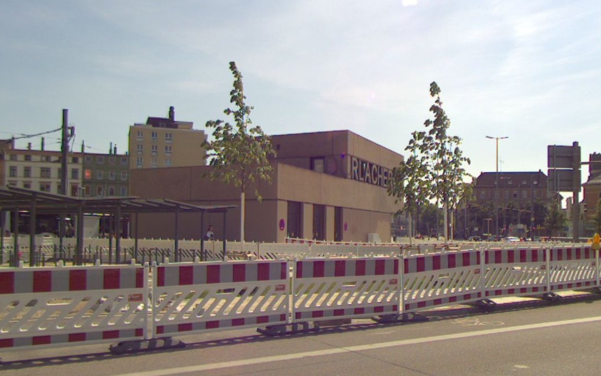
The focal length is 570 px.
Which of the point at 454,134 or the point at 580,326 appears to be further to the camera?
the point at 454,134

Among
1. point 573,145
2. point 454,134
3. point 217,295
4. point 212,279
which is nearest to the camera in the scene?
point 212,279

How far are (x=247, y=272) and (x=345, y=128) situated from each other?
27.9 meters

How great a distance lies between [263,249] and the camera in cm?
2692

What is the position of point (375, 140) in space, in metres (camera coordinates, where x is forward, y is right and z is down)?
(40.75, 5.41, -3.30)

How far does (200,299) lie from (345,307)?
12.5ft

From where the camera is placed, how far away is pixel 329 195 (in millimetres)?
32792

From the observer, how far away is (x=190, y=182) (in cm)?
2893

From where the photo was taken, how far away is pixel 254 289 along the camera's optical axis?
14.3 meters

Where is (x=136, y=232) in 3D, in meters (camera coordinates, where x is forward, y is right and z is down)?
(30.28, -8.78, 2.31)

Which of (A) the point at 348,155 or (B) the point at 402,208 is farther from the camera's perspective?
(A) the point at 348,155

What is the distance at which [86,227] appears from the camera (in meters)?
27.4

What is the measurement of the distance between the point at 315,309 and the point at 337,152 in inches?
1061

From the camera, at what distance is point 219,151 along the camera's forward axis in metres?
15.0

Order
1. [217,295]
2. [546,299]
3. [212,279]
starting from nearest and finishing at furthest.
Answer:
1. [212,279]
2. [546,299]
3. [217,295]

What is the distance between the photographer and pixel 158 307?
1019 cm

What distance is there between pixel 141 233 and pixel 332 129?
14.7 m

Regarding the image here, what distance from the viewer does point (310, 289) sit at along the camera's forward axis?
46.4 ft

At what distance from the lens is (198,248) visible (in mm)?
28444

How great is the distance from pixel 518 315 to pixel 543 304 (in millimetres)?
1726

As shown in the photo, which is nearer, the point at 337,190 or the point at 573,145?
the point at 573,145

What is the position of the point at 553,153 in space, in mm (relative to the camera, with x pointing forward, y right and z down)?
(29858, 13388, -1768)

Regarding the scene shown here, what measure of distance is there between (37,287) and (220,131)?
854cm
